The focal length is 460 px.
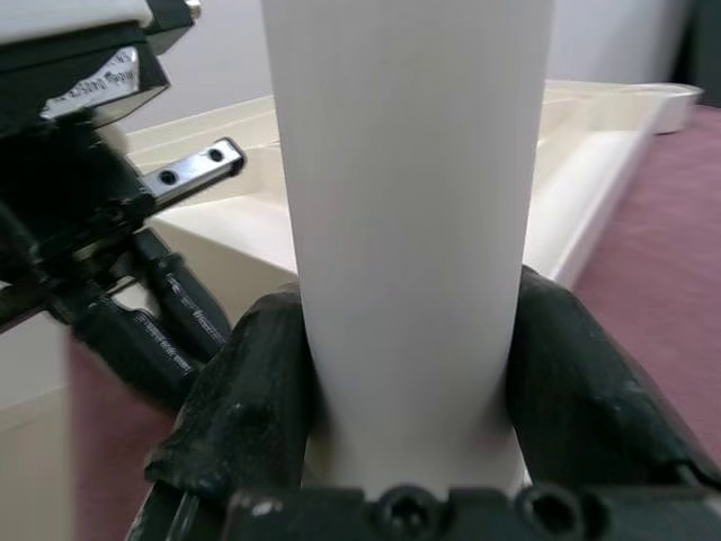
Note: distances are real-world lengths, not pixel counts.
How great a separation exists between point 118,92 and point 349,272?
86 mm

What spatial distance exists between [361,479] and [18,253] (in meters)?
0.115

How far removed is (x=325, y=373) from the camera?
0.072 meters

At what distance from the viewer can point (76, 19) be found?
10.0cm

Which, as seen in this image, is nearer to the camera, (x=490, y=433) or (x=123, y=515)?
(x=490, y=433)

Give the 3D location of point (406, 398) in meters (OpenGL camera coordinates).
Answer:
(0.007, -0.020, -0.068)

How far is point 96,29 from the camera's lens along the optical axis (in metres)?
0.104

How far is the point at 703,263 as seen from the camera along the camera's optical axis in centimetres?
24.6

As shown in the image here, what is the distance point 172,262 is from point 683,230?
0.287m

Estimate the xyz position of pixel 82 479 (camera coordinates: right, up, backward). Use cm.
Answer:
(-9.3, -7.1, -15.1)

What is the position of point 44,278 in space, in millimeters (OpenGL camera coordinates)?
(-94, -4, -134)

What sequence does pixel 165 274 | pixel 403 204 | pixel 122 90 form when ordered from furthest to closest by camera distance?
pixel 165 274 > pixel 122 90 > pixel 403 204

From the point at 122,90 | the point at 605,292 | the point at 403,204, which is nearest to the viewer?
the point at 403,204

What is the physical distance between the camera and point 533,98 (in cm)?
5.9

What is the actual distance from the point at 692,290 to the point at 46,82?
272mm

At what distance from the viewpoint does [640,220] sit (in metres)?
0.291

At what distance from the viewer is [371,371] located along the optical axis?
6.7 cm

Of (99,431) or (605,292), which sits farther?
(605,292)

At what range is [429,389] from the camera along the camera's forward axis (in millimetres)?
67

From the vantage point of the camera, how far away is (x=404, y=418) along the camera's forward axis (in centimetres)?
7.0

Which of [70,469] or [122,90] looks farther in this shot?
[70,469]

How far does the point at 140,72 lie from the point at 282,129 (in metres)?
0.071
